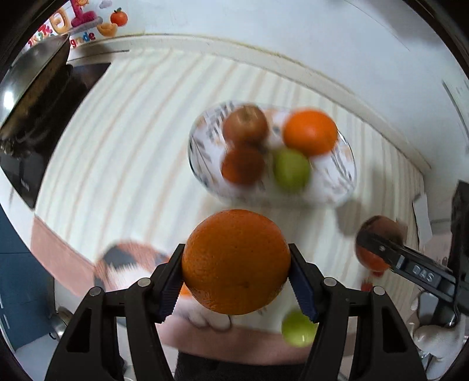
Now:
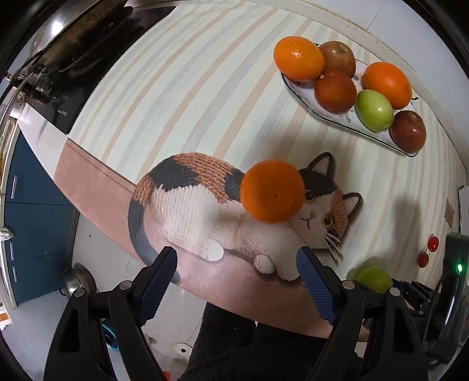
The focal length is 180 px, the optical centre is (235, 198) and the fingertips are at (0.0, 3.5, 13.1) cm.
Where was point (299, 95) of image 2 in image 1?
[204, 179]
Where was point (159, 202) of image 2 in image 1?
[115, 281]
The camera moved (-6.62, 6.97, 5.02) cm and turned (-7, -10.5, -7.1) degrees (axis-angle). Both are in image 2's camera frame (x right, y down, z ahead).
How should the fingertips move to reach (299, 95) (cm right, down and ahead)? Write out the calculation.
In image 1: (204, 179)
Lens distortion: too large to triangulate
Estimated depth ≈ 17.8 cm
Right of the camera ≈ 7.5 cm
Down from the camera ≈ -12.1 cm
From the fingertips = (right, down, depth) − fingertips = (7.5, -12.1, 17.8) − (0.0, 3.5, 13.1) = (7.5, -15.6, 4.7) cm
Between the fingers? no
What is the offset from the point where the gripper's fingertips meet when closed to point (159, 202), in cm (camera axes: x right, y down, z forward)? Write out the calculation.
In image 1: (115, 281)
Lens distortion: too large to triangulate
Estimated depth ≈ 20.3 cm
Right of the camera ≈ -9.1 cm
Down from the camera ≈ 0.5 cm
From the fingertips = (right, down, depth) − fingertips = (-9.1, 0.5, 20.3) − (0.0, 3.5, 13.1) = (-9.1, -3.0, 7.2) cm
Between the fingers? no
